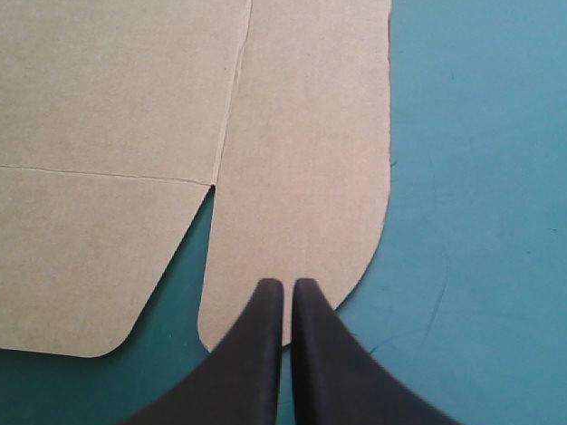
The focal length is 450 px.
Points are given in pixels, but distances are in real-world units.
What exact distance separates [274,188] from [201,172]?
1.53 inches

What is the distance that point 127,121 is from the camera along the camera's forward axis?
245mm

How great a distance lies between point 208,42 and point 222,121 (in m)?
0.057

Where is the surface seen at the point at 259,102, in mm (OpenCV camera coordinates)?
(-13, -61, 246)

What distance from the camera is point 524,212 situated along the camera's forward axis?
0.736 feet

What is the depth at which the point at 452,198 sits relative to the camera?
0.757ft

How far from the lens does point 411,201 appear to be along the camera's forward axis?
230mm

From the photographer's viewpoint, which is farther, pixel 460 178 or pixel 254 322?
pixel 460 178

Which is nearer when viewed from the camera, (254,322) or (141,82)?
(254,322)

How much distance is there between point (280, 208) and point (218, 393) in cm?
16.0

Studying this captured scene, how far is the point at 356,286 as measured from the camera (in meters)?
0.210

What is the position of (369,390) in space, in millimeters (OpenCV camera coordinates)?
(13, 28, 72)

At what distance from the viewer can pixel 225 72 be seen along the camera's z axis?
25.3 centimetres

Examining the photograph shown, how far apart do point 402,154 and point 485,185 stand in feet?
0.145

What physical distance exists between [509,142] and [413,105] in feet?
0.178

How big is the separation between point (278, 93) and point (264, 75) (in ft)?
0.049

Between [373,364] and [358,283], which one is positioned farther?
[358,283]

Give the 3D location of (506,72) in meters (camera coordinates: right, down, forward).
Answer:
(0.130, -0.082, 0.261)

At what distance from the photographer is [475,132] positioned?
0.807 ft

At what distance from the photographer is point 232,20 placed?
0.878ft

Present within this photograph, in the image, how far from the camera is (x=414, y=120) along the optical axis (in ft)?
0.823
